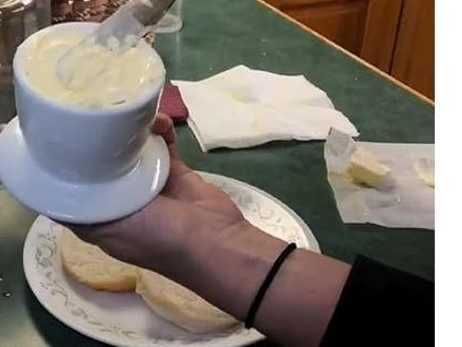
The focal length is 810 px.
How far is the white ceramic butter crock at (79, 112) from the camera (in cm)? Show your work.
Opposite edges: (88, 21), (88, 183)
Real size ≈ 10.1 cm
Size in the image = 183 − 21 = 162 px
Depth = focal length × real size ÷ size in the image = 810 × 10.1 ÷ 162 = 50.5 cm
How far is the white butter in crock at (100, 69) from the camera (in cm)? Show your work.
Opposite edges: (24, 62), (159, 80)
Real size ≈ 8.7 cm
Size in the image = √((159 − 24)² + (80 − 62)²) = 136 px
Depth = focal length × real size ÷ size in the image = 810 × 8.7 ÷ 136 = 51.8 cm
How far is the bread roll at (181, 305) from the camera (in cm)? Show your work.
Opposite edges: (138, 270), (236, 327)
Real size ≈ 8.6 cm
Size in the image = √((236 − 138)² + (327 − 270)²) = 113 px
Depth = focal length × real size ÷ size in the image = 810 × 8.6 ÷ 113 = 61.6 cm
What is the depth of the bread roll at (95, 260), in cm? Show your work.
Opposite edges: (58, 244), (135, 289)
Real size ≈ 7.1 cm
Size in the image = √((135 − 58)² + (289 − 244)²) = 89 px
Depth = focal length × real size ÷ size in the image = 810 × 7.1 ÷ 89 = 64.6 cm
